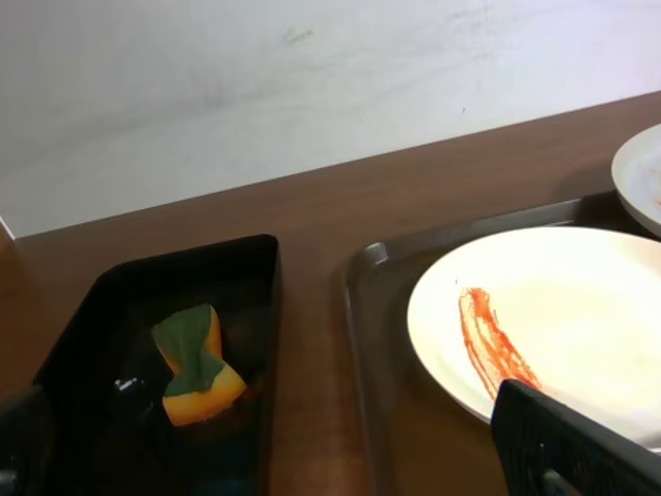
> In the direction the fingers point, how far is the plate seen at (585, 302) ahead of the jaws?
0.184 m
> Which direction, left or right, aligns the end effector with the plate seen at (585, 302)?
right
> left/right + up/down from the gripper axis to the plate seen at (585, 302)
0.210 m to the right, 0.093 m down
